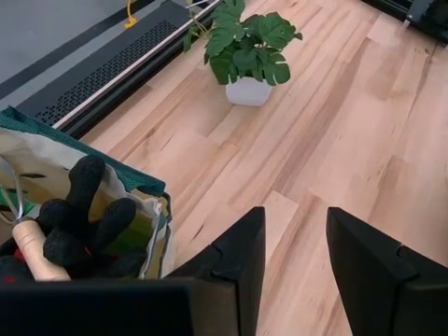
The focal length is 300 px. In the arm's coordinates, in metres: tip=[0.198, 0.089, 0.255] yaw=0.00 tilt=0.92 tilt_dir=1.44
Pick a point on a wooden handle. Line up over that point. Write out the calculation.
Wooden handle: at (34, 252)
Spot straight below the gripper: (238, 316)
Offset right in the picture: about -0.155 m
Offset up in the picture: about 0.022 m
Picture right, in the arm's axes = (cos(yaw), sin(yaw)) = (cos(0.00), sin(0.00)) = (1.000, 0.000)
Picture up, in the arm's axes = (-sin(yaw), cos(yaw)) = (0.000, 1.000)
Move = offset right * picture right + offset up * picture up = -0.155 * (1.000, 0.000) + 0.022 * (0.000, 1.000) = (-0.155, 0.022) m
Target = tip + move = (0.198, 0.089) + (-0.155, 0.022) = (0.043, 0.111) m
Distance to move = sqrt((-0.155)^2 + 0.022^2) = 0.157 m
Lined up before moving (within 0.02 m)? 0.157 >= 0.02, so no
